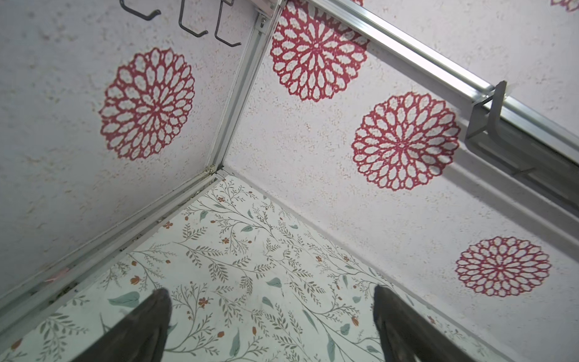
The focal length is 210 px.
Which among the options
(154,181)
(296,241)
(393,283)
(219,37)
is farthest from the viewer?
(393,283)

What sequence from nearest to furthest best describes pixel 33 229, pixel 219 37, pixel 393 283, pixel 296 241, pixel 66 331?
pixel 66 331, pixel 33 229, pixel 219 37, pixel 296 241, pixel 393 283

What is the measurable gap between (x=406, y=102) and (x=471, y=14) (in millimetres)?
152

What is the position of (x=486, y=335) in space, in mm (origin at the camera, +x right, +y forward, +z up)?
(532, 608, -393)

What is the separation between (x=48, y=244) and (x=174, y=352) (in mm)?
214

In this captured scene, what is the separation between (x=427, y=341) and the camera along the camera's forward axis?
0.07 metres

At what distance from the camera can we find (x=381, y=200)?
1.807 feet

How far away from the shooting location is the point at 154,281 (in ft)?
0.93

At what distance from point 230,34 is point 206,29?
70 mm

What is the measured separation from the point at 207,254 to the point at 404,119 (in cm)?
47.6

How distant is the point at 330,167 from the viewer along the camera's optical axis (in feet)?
1.80

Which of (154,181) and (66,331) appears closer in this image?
(66,331)

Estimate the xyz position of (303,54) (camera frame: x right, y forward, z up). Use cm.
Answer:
(2.9, 46.9, 26.4)

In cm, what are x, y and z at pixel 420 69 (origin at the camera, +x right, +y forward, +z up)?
(24.6, 41.2, 19.7)

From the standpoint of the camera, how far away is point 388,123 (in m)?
0.48

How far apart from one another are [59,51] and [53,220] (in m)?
0.20

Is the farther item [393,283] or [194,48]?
[393,283]

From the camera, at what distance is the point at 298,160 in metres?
0.56

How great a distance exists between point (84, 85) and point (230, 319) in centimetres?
32.5

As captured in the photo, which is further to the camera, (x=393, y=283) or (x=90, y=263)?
(x=393, y=283)

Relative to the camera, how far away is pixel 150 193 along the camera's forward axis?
40.4cm

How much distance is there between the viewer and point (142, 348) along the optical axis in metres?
0.07

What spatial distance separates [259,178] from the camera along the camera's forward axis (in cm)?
60.7
